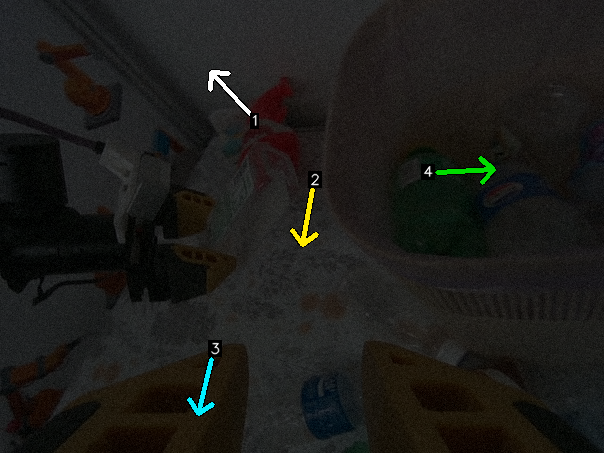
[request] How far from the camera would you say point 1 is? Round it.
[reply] I'd estimate 80 centimetres.
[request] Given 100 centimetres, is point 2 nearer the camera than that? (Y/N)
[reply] Y
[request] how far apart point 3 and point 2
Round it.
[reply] 55 centimetres
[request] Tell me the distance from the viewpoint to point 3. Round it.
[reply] 6 centimetres, roughly.
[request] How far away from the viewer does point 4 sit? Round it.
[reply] Roughly 30 centimetres from the viewpoint.
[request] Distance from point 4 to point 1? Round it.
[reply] I'd say 67 centimetres.
